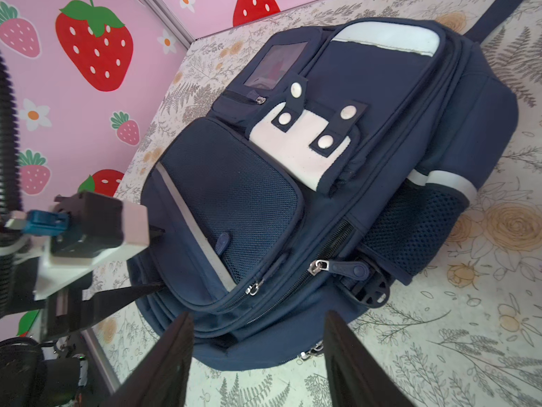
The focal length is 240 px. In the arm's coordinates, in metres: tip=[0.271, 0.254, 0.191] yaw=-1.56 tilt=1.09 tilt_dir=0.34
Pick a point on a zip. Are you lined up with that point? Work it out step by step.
Zip: at (230, 94)
Going straight down, the gripper lands at: (354, 332)
Offset right in the image ~ -0.103 m
Offset up in the image ~ 0.294 m
Image right, in the arm's axes = (cos(yaw), sin(yaw)) = (cos(-1.56), sin(-1.56)) = (0.011, -1.000)
Image up, in the arm's axes = (-sin(yaw), cos(yaw)) = (1.000, 0.011)
Move = offset right * image right + offset up * image up = -0.103 * (0.011, -1.000) + 0.294 * (1.000, 0.011) = (0.293, 0.106) m
Target = tip + move = (0.271, 0.254) + (0.293, 0.106) = (0.564, 0.360) m
Distance to move = sqrt(0.293**2 + 0.106**2) = 0.312 m
Lined up (within 0.02 m)? 0.312 >= 0.02, so no
